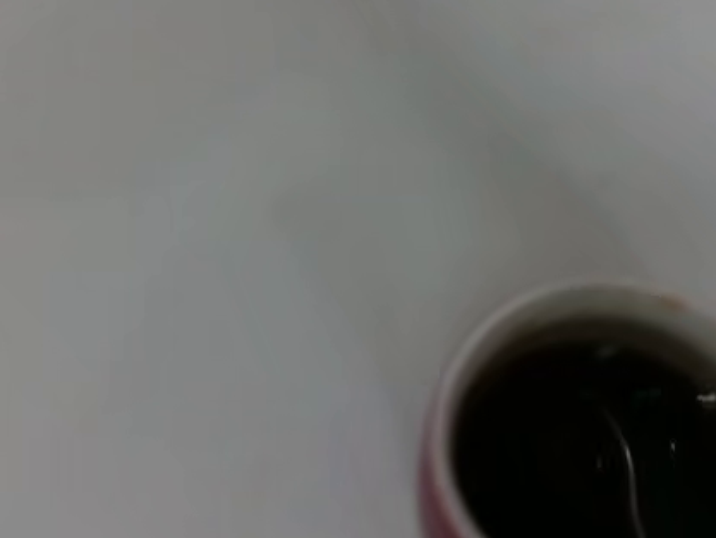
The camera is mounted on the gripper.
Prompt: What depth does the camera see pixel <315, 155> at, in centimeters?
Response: Depth: 35.7 cm.

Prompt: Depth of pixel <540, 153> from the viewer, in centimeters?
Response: Looks like 34.9 cm.

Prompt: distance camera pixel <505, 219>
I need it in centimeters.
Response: 34.0 cm.

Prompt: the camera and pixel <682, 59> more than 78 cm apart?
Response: no

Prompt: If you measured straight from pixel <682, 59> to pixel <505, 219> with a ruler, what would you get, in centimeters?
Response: Looks like 9.0 cm.

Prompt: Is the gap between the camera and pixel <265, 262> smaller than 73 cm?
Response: yes

